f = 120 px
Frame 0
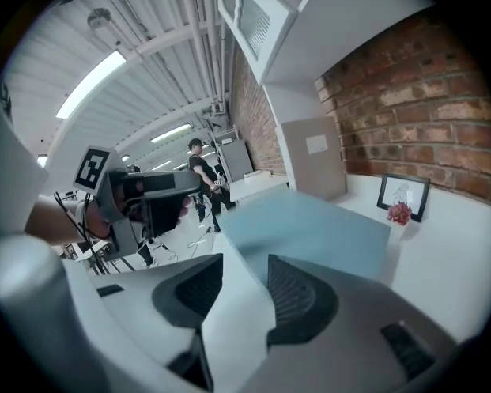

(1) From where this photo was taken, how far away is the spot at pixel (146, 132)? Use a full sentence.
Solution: Looking through the camera, the spot at pixel (146, 132) is about 2.41m away.
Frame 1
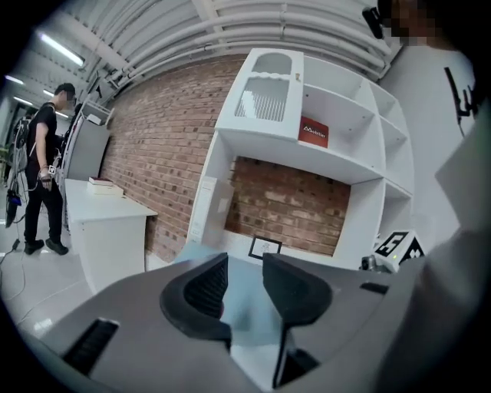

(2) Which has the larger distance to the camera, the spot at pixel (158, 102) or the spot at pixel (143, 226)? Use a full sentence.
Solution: Measured from the camera, the farther of the spot at pixel (158, 102) and the spot at pixel (143, 226) is the spot at pixel (158, 102).
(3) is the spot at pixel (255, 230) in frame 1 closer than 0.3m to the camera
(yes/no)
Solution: no
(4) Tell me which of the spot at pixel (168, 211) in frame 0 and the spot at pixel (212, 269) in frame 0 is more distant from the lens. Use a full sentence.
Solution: Of the spot at pixel (168, 211) in frame 0 and the spot at pixel (212, 269) in frame 0, the one farther from the camera is the spot at pixel (168, 211) in frame 0.
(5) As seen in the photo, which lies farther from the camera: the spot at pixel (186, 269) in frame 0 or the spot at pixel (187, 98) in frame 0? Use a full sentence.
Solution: Comparing the spot at pixel (186, 269) in frame 0 with the spot at pixel (187, 98) in frame 0, the object at greater depth is the spot at pixel (187, 98) in frame 0.
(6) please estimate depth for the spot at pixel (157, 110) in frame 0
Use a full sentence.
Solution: The distance from the camera to the spot at pixel (157, 110) in frame 0 comes out to 2.12m.
